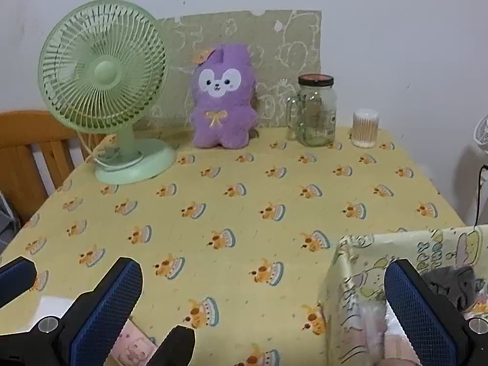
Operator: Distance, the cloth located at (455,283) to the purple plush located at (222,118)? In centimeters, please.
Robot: approx. 49.6 centimetres
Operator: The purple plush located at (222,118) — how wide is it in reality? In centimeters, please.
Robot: approx. 11.9 centimetres
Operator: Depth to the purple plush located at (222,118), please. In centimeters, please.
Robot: approx. 58.1 centimetres
